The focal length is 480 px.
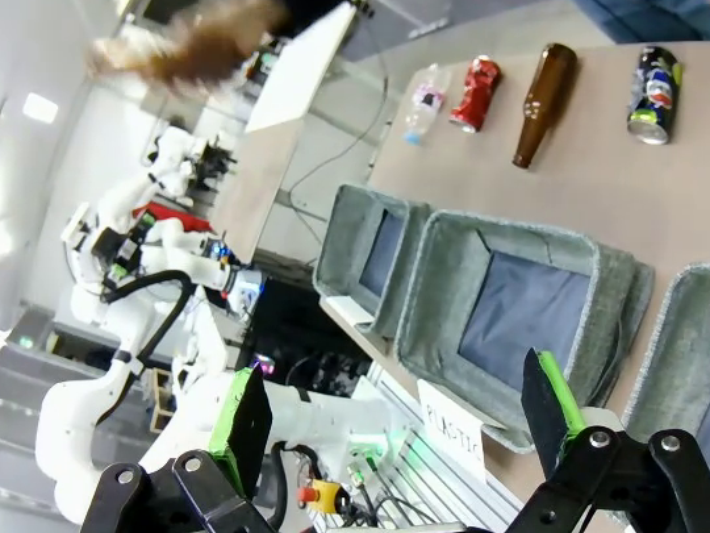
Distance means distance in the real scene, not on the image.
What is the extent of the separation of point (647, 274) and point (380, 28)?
412.0cm

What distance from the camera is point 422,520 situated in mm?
789

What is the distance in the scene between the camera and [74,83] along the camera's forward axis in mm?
4210

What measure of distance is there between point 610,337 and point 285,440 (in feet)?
2.17

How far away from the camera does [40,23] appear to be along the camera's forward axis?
9.934ft

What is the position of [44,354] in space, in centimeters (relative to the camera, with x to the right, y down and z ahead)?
(-328.8, 92.9, 428.4)

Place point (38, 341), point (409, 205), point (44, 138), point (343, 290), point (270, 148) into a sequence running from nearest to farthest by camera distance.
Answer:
point (409, 205) → point (343, 290) → point (270, 148) → point (44, 138) → point (38, 341)

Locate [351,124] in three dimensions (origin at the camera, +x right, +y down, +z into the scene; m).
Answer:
(-0.024, -0.831, 2.738)

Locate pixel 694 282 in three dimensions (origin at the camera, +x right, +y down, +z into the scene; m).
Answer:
(0.273, 0.014, 0.320)

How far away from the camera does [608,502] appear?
9.1 cm

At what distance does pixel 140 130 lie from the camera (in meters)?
4.88

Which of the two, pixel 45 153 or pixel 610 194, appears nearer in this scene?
pixel 610 194

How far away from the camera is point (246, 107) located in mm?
5027

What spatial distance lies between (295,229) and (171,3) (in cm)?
334.3

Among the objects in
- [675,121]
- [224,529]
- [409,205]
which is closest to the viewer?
[224,529]

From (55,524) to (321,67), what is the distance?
3405mm

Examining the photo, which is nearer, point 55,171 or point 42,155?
point 42,155

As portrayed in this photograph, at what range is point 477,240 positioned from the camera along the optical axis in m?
0.66

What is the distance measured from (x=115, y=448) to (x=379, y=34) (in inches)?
173.77

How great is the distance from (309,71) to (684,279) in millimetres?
1925

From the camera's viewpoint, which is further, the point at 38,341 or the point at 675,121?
the point at 38,341

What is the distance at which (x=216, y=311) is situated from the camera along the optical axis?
2574 mm

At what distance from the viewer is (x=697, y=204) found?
0.41m
